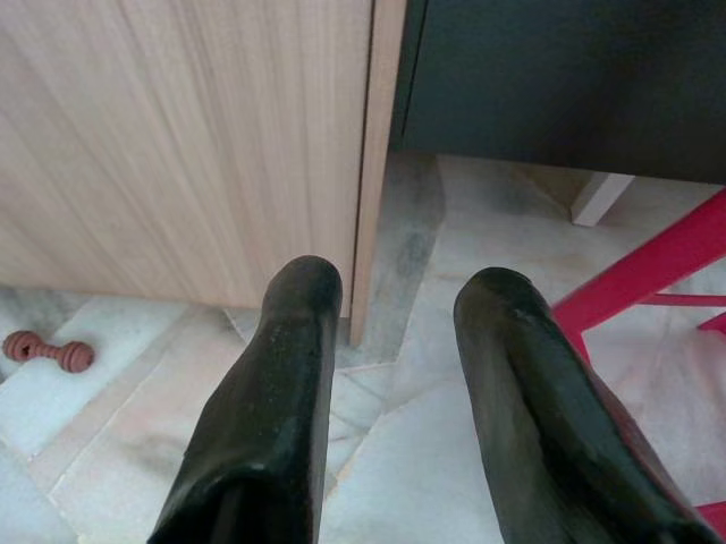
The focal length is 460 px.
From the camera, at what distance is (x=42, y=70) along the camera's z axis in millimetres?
281

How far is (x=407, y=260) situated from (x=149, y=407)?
0.417m

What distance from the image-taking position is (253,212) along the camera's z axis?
0.389 meters

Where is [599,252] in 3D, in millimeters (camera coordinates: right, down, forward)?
(397, -28, 784)

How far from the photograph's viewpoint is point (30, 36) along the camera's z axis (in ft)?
0.859

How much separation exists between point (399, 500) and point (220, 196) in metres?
0.407

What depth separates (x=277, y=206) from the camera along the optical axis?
37.9 cm

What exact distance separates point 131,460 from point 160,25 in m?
0.498

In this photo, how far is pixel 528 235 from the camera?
789 mm

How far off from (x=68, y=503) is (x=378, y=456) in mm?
356

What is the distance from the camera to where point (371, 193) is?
0.353 m

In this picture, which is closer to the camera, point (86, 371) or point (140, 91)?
point (140, 91)

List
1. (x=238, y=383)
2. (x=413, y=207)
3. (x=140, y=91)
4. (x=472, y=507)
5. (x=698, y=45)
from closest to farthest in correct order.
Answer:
(x=238, y=383)
(x=140, y=91)
(x=698, y=45)
(x=472, y=507)
(x=413, y=207)

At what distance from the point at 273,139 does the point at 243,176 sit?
49 millimetres

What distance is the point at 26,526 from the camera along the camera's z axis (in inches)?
20.04

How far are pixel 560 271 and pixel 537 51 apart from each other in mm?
429

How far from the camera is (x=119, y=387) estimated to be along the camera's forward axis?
592 mm

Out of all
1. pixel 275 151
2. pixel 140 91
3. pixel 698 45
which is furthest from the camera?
pixel 698 45

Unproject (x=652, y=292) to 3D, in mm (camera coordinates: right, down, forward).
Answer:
(267, 23, 429)

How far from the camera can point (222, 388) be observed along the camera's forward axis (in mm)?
65

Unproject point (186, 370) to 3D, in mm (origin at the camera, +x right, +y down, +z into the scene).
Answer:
(-236, 134, 611)

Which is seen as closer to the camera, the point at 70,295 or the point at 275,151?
the point at 275,151
